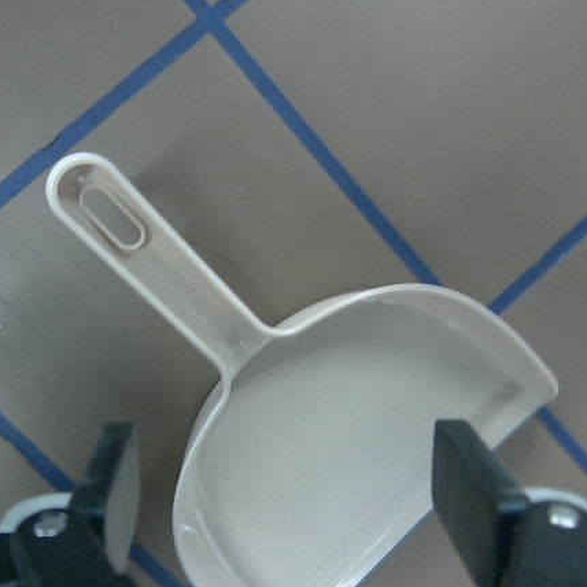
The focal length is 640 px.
Q: Is the slotted handle at (x=93, y=199) within 5 cm of the gripper's line of approach?
1: No
2: Yes
A: 1: No
Q: Tell me whether the jaws would still fall short of the slotted handle at (x=93, y=199) once pushed 10 cm along their axis.
1: No
2: Yes
A: 2: Yes
